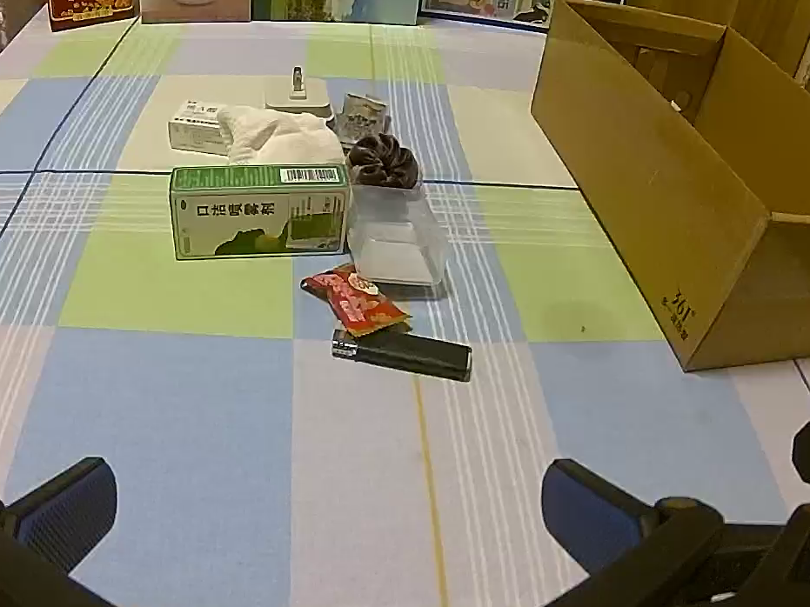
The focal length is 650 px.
In a vertically flipped version of this photo, is the green box near (261, 212) on the right or left?
=> Left
If the camera swivels sideways, in which direction, left or right, is the checked cloth near (139, 382) lost before it is ever centred?
=> Right
Which thirds line could the checked cloth near (139, 382) reach without crossing the centre of the frame: right or left?
=> Left
